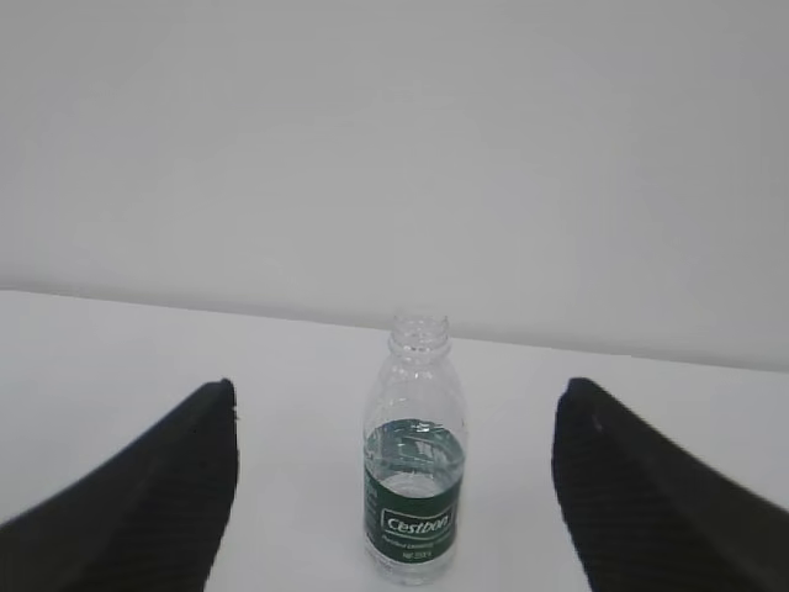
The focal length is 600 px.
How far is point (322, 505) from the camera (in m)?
0.42
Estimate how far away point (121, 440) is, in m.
0.47
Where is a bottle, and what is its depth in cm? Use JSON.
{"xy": [414, 492], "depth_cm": 32.3}
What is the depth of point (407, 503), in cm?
32.6
